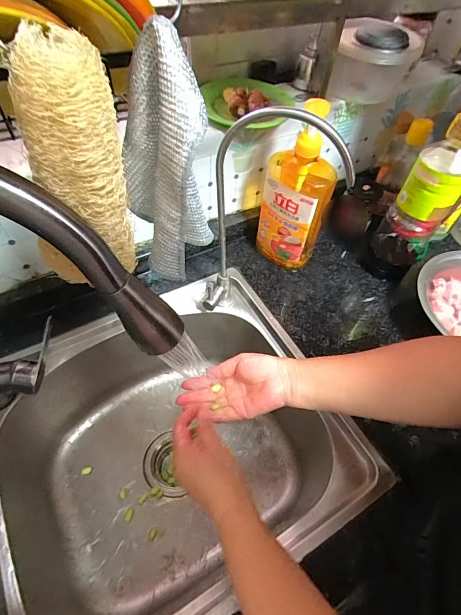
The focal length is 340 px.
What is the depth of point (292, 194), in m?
0.513
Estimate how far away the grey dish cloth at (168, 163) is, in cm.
25.9
